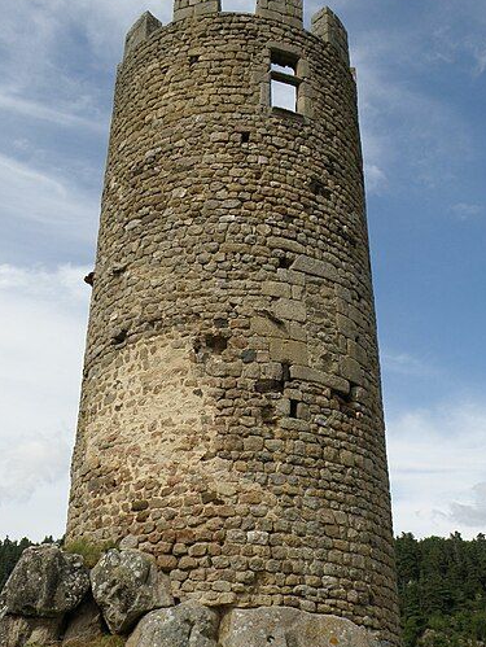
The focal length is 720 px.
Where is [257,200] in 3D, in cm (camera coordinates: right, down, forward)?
(16, -143, 845)

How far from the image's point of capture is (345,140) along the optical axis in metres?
9.93

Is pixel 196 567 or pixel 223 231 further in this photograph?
pixel 223 231

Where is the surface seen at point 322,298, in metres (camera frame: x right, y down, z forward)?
(0.90, -0.28, 8.31)

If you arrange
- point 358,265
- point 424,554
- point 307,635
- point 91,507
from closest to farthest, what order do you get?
point 307,635, point 91,507, point 358,265, point 424,554

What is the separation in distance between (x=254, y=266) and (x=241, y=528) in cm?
289

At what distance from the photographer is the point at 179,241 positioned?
8319mm

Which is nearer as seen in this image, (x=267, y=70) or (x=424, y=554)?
(x=267, y=70)

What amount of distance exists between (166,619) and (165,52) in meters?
7.20

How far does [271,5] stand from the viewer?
391 inches

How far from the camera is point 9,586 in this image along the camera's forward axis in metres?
6.87

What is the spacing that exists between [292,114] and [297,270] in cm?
227

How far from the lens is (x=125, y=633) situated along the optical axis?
6404 millimetres

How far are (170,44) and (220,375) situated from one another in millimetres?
4926

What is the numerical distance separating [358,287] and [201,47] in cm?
375

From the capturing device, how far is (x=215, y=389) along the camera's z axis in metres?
7.43

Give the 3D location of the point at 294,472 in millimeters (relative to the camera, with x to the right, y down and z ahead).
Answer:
(515, 1482, 7144)

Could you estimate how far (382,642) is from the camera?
23.1 feet

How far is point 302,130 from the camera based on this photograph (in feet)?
30.3

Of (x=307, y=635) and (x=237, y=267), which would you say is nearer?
(x=307, y=635)

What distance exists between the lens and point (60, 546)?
7453 millimetres

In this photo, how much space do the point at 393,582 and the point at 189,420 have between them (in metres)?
2.89

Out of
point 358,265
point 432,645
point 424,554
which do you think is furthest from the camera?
point 424,554
